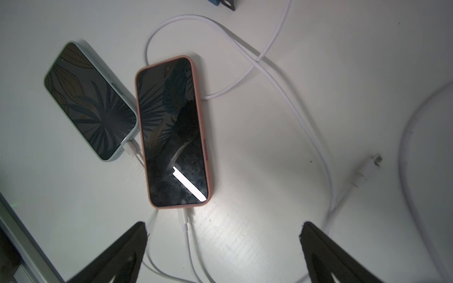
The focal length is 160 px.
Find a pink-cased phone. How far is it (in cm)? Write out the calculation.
Pixel: (171, 132)
Edges: (163, 61), (182, 208)
Size in the image = √((182 - 163)² + (208 - 61)²) = 148 px
Actual size ≈ 15.1 cm
Depth = focal length · actual size / size in the image = 160 · 15.1 / 148 = 16.3 cm
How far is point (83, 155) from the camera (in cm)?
21.3
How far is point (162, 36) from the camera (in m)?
0.195
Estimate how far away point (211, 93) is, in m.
0.180
